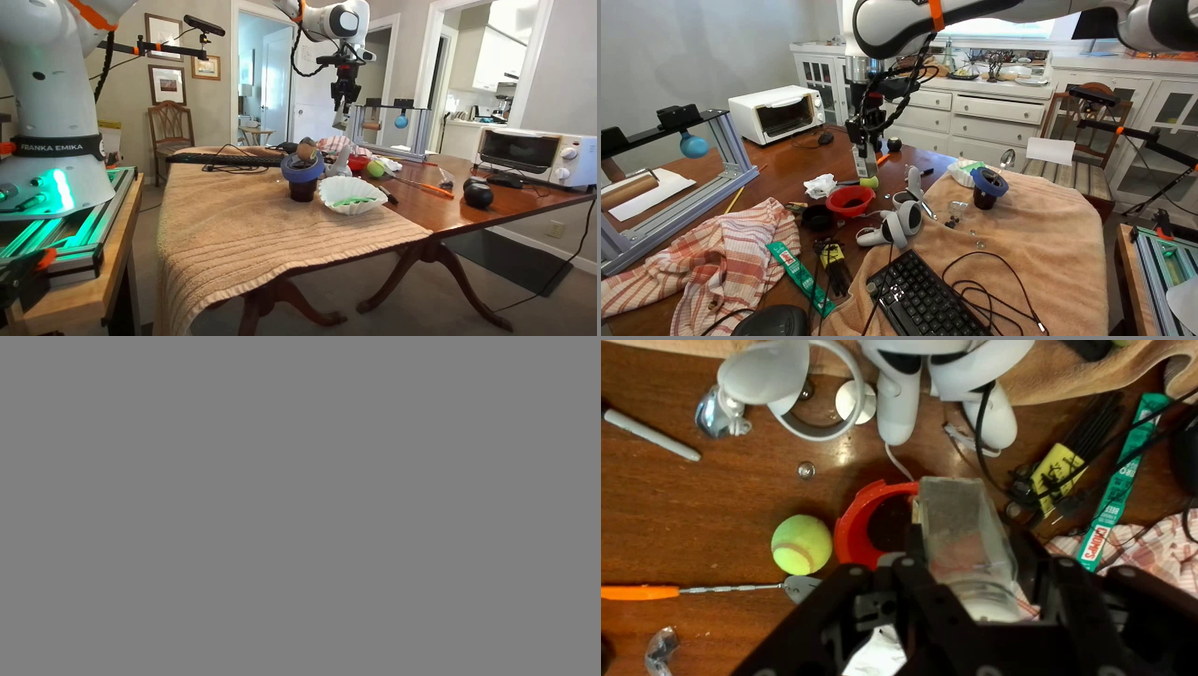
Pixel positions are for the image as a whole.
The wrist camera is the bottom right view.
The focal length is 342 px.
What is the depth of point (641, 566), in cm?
39.4
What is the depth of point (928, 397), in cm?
35.8
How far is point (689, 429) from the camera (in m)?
0.346
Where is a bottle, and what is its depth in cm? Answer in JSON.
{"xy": [960, 512], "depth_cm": 17.6}
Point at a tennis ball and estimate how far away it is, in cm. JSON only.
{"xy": [801, 546], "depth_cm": 34.1}
